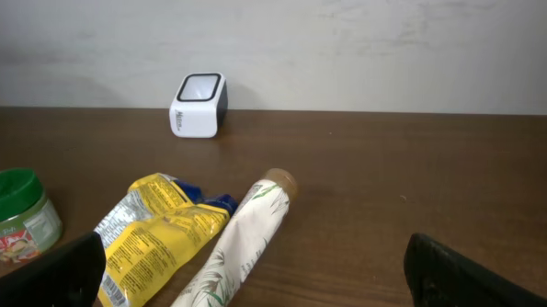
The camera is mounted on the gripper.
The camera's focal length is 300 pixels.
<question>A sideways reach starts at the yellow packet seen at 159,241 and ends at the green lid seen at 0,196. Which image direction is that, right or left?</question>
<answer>left</answer>
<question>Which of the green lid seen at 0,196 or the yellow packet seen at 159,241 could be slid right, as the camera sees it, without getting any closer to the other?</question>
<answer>the yellow packet</answer>
